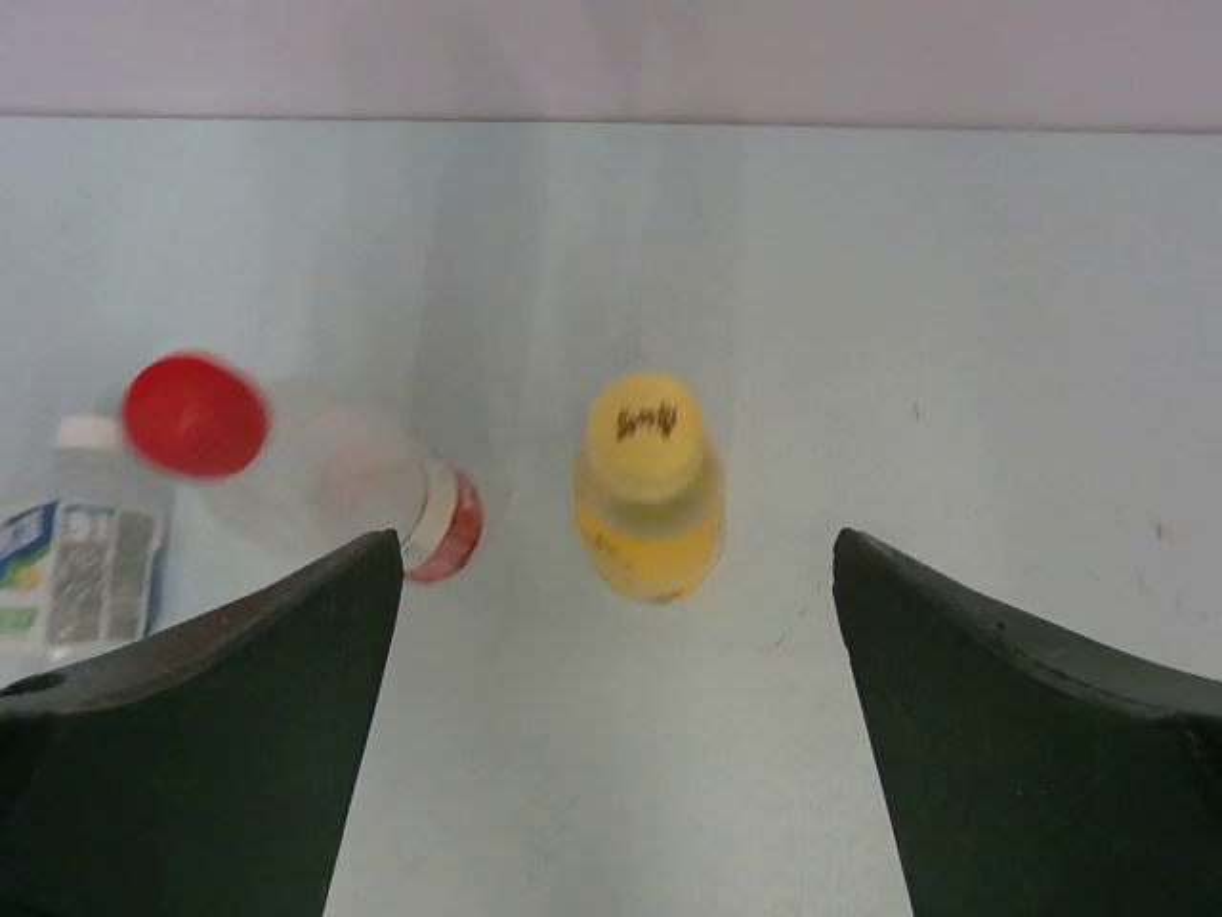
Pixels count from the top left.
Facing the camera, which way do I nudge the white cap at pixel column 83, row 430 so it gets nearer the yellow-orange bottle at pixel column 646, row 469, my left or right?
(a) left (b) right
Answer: (a) left
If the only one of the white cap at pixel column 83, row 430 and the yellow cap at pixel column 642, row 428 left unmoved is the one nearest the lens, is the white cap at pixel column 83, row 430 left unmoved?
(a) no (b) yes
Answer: (a) no
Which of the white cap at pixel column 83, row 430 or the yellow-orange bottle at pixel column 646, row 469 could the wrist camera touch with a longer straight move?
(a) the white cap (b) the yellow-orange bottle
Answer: (a) the white cap
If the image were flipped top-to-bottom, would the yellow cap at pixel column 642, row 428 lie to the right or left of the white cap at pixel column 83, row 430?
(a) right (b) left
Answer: (a) right
